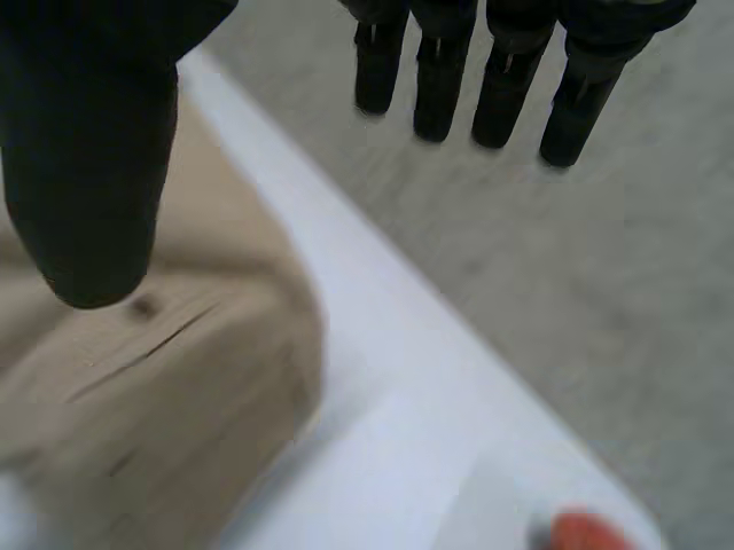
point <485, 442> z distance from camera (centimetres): 47.6
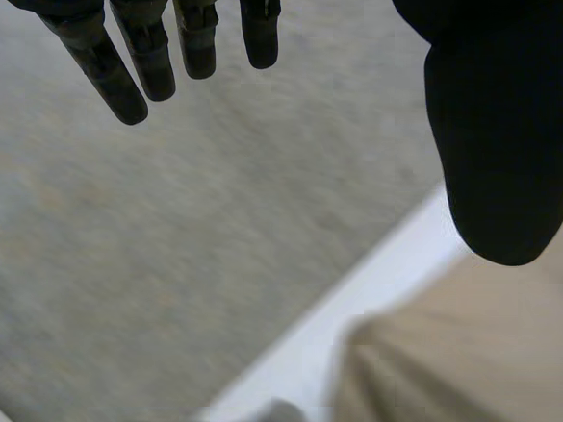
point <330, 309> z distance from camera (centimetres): 65.4
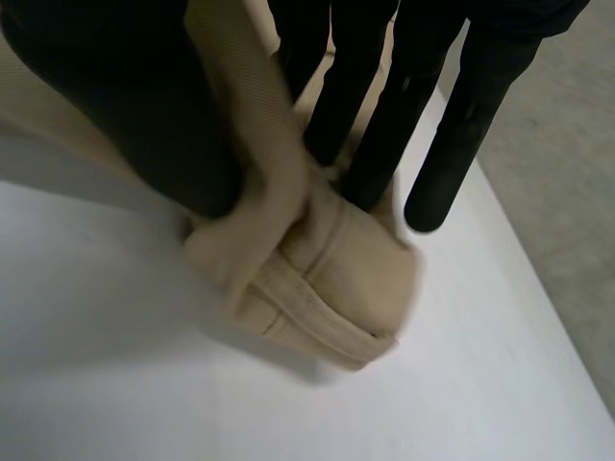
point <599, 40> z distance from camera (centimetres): 54.9
